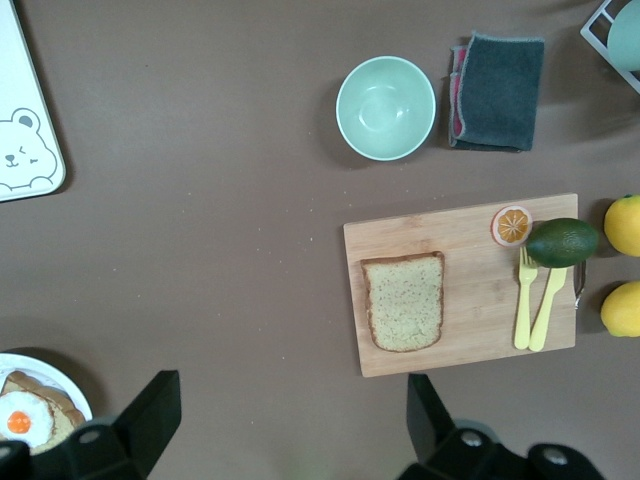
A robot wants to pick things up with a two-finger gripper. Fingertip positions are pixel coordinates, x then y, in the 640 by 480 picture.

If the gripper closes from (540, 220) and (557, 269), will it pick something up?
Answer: Yes

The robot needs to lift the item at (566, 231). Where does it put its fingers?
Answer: [[542, 270], [572, 213]]

